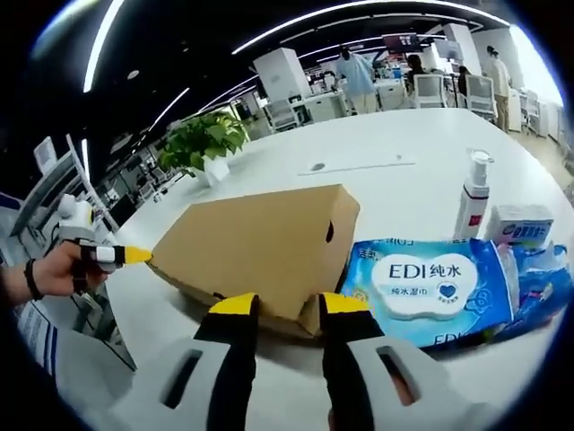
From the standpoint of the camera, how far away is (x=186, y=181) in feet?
3.517

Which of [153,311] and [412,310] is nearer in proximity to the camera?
[412,310]

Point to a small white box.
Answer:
(520, 224)

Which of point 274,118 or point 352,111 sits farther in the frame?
point 274,118

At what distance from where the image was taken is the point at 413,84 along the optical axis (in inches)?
56.37

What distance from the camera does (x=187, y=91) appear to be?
4259mm

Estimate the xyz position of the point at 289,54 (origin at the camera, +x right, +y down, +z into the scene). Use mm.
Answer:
(47, -4498, 3996)

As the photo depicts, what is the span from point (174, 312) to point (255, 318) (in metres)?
0.276

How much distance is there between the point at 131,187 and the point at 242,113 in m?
4.428

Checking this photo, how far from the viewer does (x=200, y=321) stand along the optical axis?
0.225 metres

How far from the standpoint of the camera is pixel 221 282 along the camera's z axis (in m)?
0.146

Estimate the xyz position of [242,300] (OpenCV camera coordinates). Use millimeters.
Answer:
(-27, 52, 101)

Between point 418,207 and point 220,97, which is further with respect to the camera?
point 220,97

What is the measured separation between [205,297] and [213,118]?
0.659 m

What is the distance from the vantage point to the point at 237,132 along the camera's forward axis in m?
0.654

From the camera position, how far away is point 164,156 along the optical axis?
1.966 ft

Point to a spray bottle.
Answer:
[473,193]

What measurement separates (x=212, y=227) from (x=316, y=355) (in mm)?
186

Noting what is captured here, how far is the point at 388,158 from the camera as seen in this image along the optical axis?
0.383m

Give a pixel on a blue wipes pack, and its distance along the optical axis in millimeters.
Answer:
(430,287), 116 millimeters
